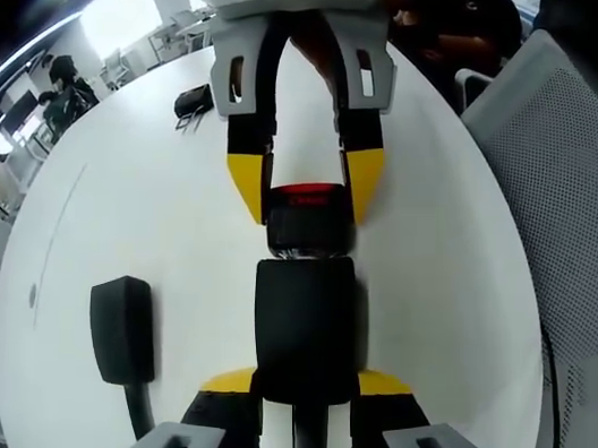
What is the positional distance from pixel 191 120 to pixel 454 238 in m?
0.304

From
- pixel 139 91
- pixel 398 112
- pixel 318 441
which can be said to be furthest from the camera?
pixel 139 91

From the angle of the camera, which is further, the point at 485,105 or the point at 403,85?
the point at 403,85

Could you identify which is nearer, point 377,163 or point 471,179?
point 377,163

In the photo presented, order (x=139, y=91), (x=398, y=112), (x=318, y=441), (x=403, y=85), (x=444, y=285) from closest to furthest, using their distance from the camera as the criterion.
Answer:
(x=318, y=441) < (x=444, y=285) < (x=398, y=112) < (x=403, y=85) < (x=139, y=91)

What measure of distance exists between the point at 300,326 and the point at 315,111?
8.29 inches

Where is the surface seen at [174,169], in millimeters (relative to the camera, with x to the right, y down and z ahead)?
(-124, -59, 216)

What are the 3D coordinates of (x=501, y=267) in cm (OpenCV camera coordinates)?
(14.9, 2.6, 12.9)

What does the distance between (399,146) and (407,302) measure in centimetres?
13.6

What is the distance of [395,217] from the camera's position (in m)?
0.158

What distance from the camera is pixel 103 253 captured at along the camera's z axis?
17.9cm

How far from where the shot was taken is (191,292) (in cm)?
14.9

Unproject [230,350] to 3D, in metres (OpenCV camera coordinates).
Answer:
(-0.042, 0.075, 0.127)

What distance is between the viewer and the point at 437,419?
8.8 cm

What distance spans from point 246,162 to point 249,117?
0.083 ft

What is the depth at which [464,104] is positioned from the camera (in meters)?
0.565

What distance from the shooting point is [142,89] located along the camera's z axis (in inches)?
16.07

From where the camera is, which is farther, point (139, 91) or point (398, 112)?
point (139, 91)

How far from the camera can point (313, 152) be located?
0.653ft

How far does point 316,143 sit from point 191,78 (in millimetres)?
329

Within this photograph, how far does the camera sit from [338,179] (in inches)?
7.11

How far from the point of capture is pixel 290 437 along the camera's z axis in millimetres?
96
